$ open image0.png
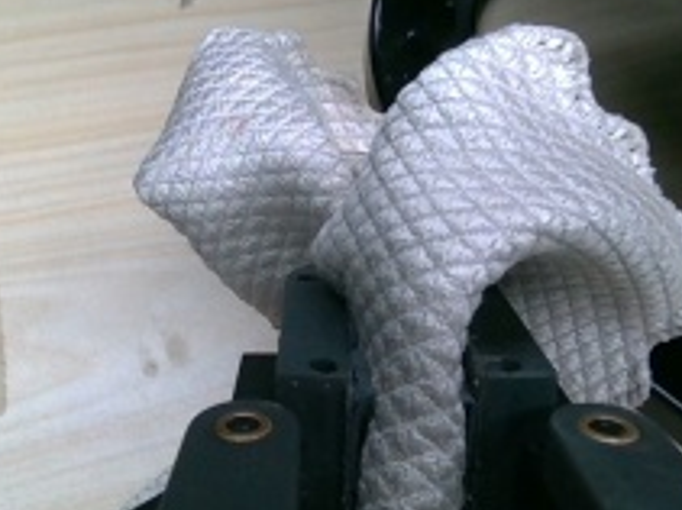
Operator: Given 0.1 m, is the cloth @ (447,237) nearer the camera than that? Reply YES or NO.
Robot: YES
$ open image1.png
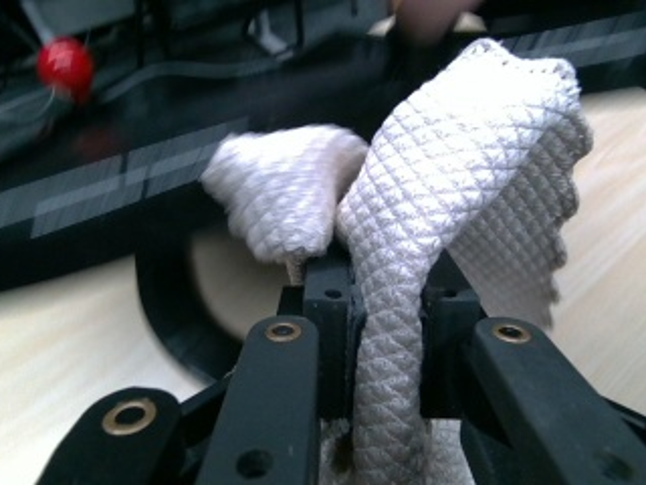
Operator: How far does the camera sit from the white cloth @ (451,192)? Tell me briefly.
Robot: The white cloth @ (451,192) sits 0.080 m from the camera.
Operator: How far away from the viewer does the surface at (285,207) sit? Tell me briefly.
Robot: The surface at (285,207) is at a depth of 0.096 m.
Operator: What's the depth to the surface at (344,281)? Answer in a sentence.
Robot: The range from the camera to the surface at (344,281) is 0.083 m.
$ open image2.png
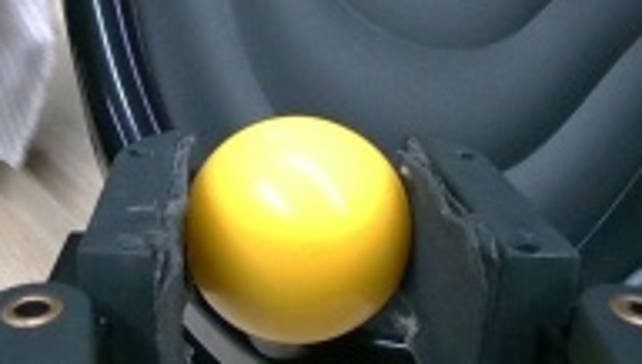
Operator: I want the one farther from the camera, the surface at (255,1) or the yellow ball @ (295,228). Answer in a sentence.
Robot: Of the surface at (255,1) and the yellow ball @ (295,228), the one with the larger depth is the surface at (255,1).
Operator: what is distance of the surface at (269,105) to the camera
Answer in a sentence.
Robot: From where the picture was taken, the surface at (269,105) is about 0.161 m away.
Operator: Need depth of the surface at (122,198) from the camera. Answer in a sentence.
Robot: By my estimate, the surface at (122,198) is 0.085 m from the camera.
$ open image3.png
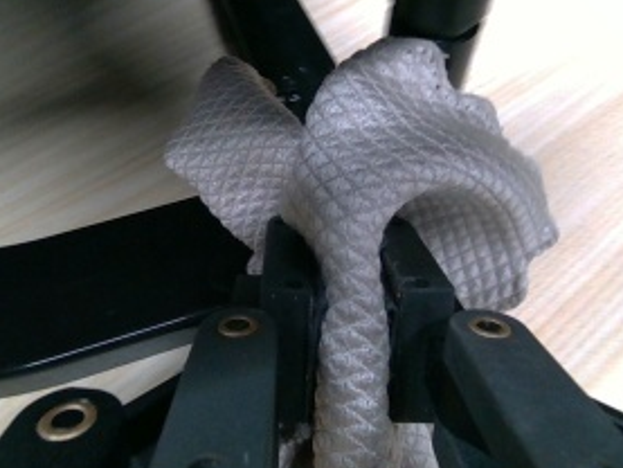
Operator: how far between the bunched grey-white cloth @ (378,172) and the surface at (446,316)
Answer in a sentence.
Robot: The straight-line distance between the bunched grey-white cloth @ (378,172) and the surface at (446,316) is 0.027 m.
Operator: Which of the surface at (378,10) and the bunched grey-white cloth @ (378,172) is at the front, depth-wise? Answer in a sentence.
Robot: Of the two, the surface at (378,10) and the bunched grey-white cloth @ (378,172), the one nearest the camera is the bunched grey-white cloth @ (378,172).
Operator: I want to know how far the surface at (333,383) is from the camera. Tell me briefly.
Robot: The depth of the surface at (333,383) is 0.081 m.
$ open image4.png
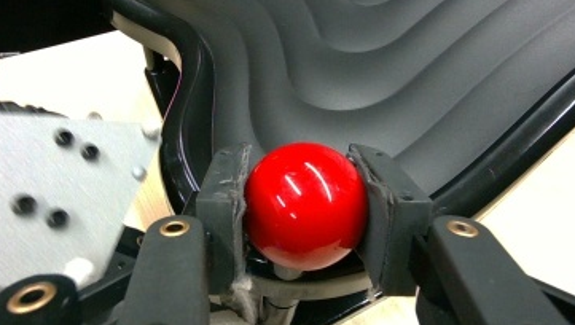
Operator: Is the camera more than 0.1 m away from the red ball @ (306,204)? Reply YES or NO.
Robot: NO
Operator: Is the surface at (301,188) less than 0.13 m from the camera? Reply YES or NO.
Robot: YES
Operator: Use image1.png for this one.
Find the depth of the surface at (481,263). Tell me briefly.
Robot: The surface at (481,263) is at a depth of 0.118 m.
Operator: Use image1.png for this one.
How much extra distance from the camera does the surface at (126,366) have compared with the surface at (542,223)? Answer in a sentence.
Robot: The distance from the camera to the surface at (126,366) exceeds that to the surface at (542,223) by 0.200 m.
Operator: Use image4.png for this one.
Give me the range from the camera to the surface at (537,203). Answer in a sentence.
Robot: The distance from the camera to the surface at (537,203) is 0.272 m.
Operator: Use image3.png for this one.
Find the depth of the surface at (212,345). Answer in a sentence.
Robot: The picture puts the surface at (212,345) at a depth of 0.068 m.
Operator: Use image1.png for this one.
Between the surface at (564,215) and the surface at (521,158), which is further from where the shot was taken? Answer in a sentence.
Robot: Of the surface at (521,158) and the surface at (564,215), the camera is farther from the surface at (564,215).
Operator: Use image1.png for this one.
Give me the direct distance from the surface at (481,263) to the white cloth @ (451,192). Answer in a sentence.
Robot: The distance from the surface at (481,263) to the white cloth @ (451,192) is 0.046 m.
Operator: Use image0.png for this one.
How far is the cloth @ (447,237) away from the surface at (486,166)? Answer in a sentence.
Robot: The distance from the cloth @ (447,237) to the surface at (486,166) is 0.012 m.
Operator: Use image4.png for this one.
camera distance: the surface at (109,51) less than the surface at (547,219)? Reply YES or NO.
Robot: NO
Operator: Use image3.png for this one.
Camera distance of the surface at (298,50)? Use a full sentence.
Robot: The distance between the camera and the surface at (298,50) comes out to 0.187 m.
